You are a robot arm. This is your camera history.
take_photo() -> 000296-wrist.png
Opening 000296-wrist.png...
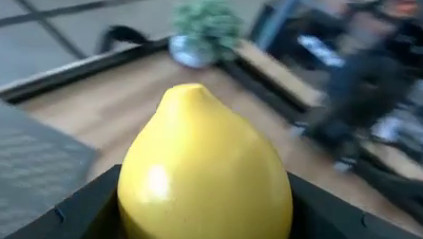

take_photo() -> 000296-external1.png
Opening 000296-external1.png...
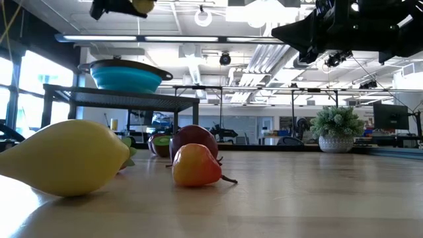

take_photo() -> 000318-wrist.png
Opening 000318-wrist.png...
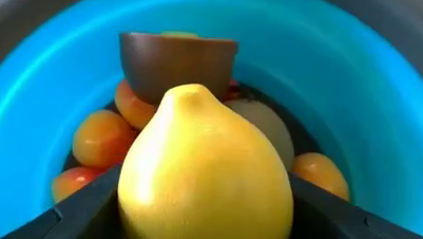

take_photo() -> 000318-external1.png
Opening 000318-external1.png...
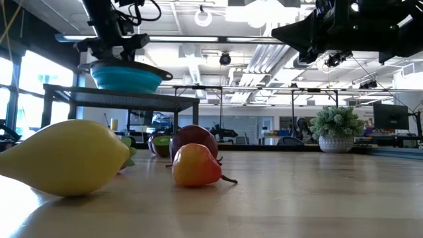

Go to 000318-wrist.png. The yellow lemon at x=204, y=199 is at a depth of 2.6 in.
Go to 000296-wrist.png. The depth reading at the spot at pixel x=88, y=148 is 11.8 in.
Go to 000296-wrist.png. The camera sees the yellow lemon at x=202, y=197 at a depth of 2.7 in.
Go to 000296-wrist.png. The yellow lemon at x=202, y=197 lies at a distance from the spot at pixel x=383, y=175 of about 27.1 in.
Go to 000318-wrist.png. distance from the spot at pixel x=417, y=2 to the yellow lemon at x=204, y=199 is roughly 4.7 in
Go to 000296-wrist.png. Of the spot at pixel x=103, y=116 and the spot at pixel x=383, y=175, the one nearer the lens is the spot at pixel x=103, y=116.
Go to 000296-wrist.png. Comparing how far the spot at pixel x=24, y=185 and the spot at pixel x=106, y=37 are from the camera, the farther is the spot at pixel x=106, y=37.
